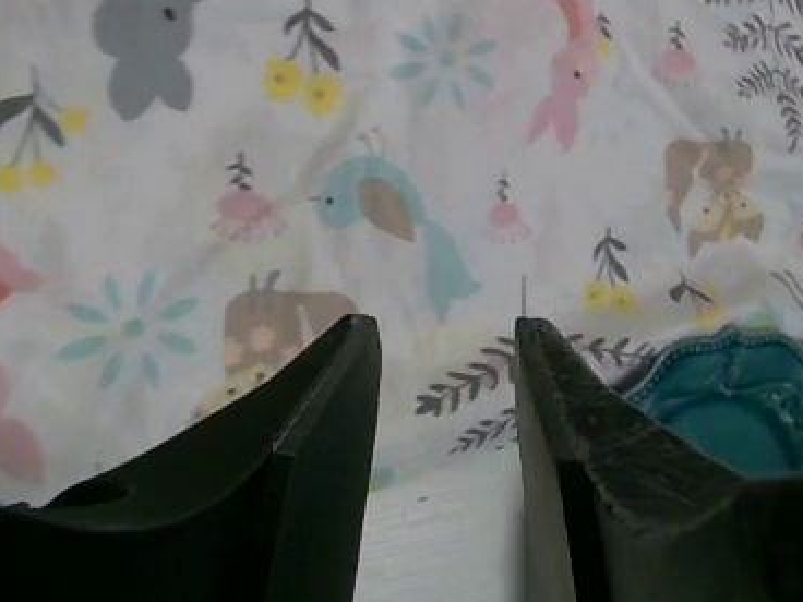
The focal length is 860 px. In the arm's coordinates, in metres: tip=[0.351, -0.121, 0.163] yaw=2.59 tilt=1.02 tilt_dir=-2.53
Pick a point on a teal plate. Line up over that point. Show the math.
Teal plate: pixel (738, 391)
Where the gripper would land: (203, 291)
Error right in the picture ≈ 0.248 m
Error up in the picture ≈ -0.056 m
Picture right, in the arm's axes = (cos(yaw), sin(yaw)) = (cos(2.59), sin(2.59)) = (-0.852, 0.524)
Picture up, in the arm's axes = (-sin(yaw), cos(yaw)) = (-0.524, -0.852)
Move = error right × picture right + error up × picture up = 0.248 × (-0.852, 0.524) + (-0.056) × (-0.524, -0.852) = (-0.182, 0.178) m
Goal = tip + move = (0.351, -0.121) + (-0.182, 0.178) = (0.169, 0.057) m
Distance to move = √((-0.182)² + 0.178²) = 0.255 m
Lined up to begin with (within 0.02 m)? 0.255 ≥ 0.02, so no
